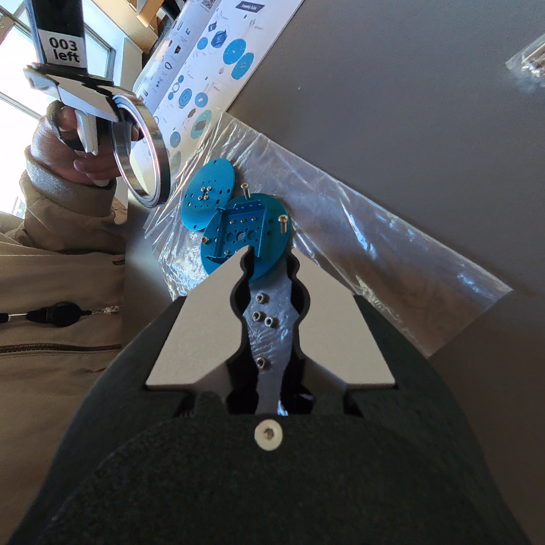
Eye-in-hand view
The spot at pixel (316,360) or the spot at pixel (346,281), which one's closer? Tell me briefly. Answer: Should be the spot at pixel (316,360).
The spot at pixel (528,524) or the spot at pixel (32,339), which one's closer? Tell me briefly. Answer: Should be the spot at pixel (528,524).
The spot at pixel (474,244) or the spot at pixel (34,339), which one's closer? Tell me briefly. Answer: Should be the spot at pixel (474,244).
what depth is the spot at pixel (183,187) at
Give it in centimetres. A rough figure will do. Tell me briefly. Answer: Maybe 28 centimetres.
